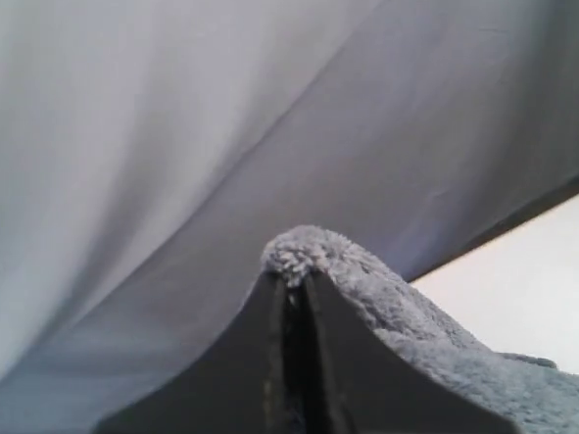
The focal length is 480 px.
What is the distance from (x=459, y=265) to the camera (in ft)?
2.029

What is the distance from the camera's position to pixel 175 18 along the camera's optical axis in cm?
72.4

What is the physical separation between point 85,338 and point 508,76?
107.5 centimetres

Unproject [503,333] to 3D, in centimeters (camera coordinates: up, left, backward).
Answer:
(-12.8, -23.6, -54.4)

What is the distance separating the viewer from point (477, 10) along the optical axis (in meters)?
0.908

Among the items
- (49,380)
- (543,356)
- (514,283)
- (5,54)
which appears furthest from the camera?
(49,380)

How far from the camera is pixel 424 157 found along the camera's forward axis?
3.610ft

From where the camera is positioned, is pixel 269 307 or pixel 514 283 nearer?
pixel 269 307

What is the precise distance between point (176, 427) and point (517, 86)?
115.8 cm

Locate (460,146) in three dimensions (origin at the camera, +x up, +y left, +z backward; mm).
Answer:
(163, -395, -1111)

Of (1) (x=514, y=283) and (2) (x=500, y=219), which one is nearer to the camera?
(1) (x=514, y=283)

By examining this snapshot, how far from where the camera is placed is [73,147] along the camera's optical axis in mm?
792

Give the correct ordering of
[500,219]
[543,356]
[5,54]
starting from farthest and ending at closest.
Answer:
[500,219] > [5,54] > [543,356]

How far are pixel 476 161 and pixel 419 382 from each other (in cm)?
117.4

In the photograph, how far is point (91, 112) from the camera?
765mm

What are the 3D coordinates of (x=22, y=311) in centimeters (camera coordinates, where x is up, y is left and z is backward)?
(-18.4, 52.5, -96.4)

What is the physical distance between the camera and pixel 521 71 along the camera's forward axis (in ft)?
3.362

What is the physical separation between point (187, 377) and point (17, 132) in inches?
31.63

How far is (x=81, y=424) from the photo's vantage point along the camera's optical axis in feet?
4.078

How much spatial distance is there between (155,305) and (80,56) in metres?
0.580

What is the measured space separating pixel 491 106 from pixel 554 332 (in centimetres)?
66.9

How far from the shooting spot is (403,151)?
1.073m

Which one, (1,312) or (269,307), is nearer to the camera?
(269,307)
